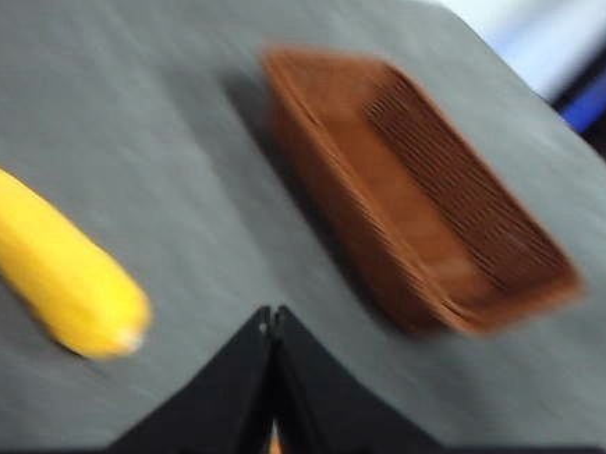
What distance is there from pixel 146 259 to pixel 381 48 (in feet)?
1.841

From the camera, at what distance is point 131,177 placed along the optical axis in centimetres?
43.5

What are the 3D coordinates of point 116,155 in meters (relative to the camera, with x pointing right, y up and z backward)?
(-0.133, 0.051, -0.442)

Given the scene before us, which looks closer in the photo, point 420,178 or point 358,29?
point 420,178

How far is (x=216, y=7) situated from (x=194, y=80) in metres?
0.164

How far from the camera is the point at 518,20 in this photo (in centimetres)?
126.3

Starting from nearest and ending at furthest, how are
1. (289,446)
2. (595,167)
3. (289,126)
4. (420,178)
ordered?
(289,446) → (289,126) → (420,178) → (595,167)

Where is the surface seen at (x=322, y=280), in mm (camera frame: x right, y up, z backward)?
(14, -39, -463)

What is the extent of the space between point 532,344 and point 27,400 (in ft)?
1.340

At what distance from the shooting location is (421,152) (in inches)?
24.36

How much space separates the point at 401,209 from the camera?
58.0cm

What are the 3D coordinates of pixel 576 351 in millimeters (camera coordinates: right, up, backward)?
(239, -109, -575)

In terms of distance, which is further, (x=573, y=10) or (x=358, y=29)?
(x=573, y=10)

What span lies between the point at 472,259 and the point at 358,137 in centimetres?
16.3

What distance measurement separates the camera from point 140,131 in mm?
474

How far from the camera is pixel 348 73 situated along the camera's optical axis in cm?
60.7

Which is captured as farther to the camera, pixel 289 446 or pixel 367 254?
pixel 367 254

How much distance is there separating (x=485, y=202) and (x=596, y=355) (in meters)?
0.171

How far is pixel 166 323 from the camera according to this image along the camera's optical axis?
36.8cm

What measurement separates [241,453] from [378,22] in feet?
2.931

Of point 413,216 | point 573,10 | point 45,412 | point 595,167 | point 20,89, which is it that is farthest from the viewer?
point 573,10

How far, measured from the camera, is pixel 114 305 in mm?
311

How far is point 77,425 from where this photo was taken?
0.303 metres
